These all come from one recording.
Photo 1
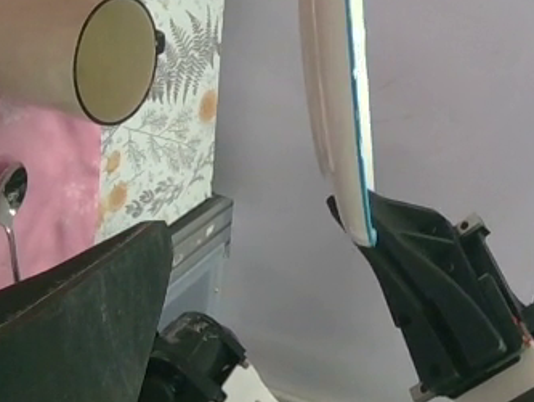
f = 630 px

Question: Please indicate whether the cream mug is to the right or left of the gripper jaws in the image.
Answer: left

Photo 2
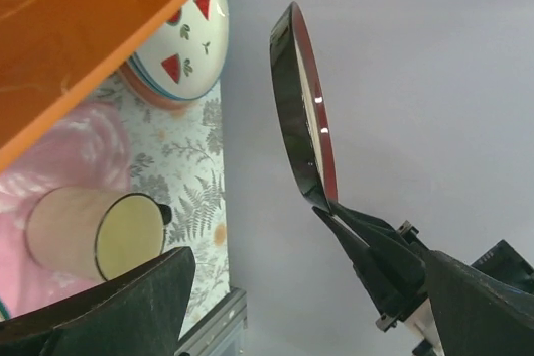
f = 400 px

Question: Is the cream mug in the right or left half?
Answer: left

